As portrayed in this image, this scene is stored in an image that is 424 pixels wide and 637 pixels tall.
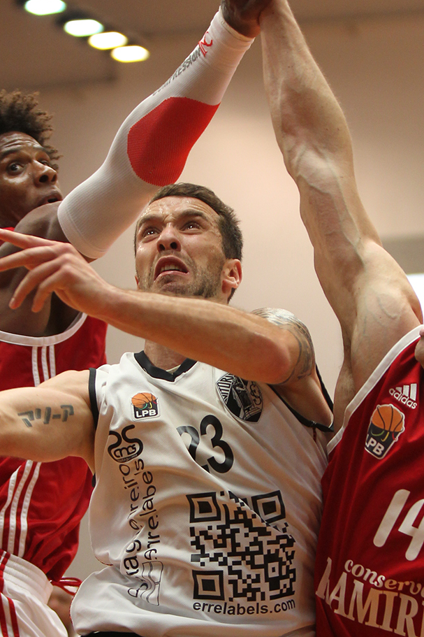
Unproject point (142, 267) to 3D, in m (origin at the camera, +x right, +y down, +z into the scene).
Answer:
(-0.18, -0.13, 3.31)

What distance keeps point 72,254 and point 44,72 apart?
9.98 meters

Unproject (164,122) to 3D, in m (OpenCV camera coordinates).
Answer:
(-0.12, -0.51, 3.42)

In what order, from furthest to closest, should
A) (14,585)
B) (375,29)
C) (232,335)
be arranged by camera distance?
(375,29), (14,585), (232,335)

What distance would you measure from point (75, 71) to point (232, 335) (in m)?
9.89

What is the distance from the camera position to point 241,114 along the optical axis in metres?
11.4

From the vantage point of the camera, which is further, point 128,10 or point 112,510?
point 128,10

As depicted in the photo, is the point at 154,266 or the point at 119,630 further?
the point at 154,266

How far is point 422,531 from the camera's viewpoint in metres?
2.76

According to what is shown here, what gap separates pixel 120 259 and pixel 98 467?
28.0ft

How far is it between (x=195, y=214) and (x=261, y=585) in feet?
3.35

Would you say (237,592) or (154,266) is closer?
(237,592)

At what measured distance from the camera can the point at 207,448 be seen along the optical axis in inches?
113

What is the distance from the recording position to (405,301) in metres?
3.05

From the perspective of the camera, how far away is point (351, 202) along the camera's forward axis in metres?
3.18

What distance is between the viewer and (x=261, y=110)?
1134 cm

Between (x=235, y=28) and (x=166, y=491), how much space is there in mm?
1277

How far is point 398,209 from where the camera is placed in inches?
428

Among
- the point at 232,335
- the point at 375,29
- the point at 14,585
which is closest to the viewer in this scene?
the point at 232,335

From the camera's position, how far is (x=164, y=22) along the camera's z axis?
39.1 feet

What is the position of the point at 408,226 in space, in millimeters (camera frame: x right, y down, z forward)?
(1632, -764, 10833)

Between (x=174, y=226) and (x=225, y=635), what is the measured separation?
1097 millimetres

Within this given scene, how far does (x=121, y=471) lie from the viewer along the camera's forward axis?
2.90 metres
